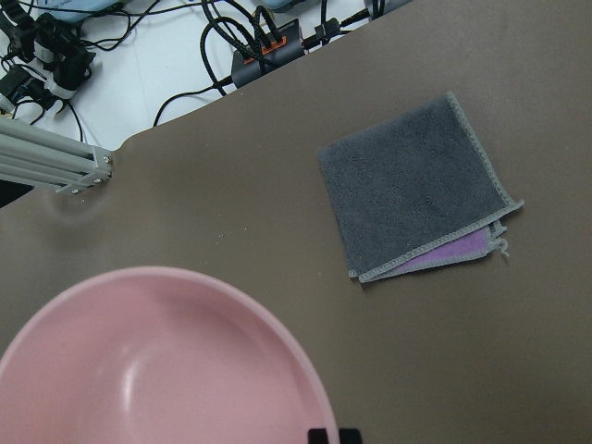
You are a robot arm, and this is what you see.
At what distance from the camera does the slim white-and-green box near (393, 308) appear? not in frame
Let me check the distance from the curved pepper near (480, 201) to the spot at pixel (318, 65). curved pepper not visible
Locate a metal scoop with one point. not in this picture
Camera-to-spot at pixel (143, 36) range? about 624 millimetres
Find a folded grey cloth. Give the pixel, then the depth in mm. (415, 184), 341 millimetres
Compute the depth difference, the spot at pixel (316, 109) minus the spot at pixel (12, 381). about 221 millimetres
